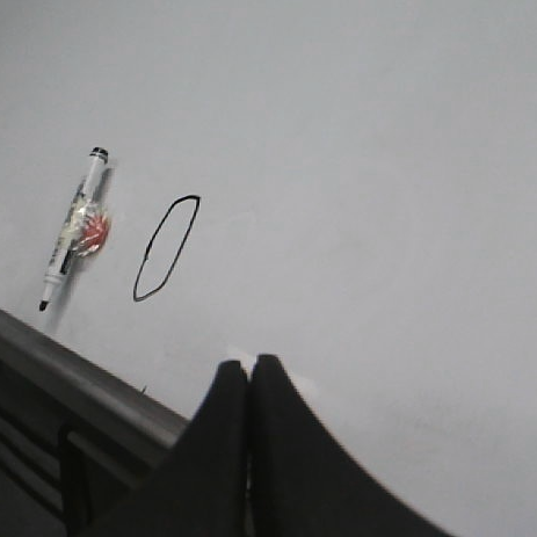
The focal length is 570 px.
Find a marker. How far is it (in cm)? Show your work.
Position in the image: (88, 191)
Edges: (42, 310), (104, 150)
Size in the image = sqrt((104 - 42)^2 + (310 - 150)^2) = 172 px
Actual size ≈ 13.7 cm
Depth = focal length * actual size / size in the image = 570 * 13.7 / 172 = 45.4 cm
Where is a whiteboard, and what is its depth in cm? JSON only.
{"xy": [392, 147], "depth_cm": 33.5}
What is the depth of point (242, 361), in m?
0.340
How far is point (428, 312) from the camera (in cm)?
28.9
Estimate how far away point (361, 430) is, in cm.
28.6
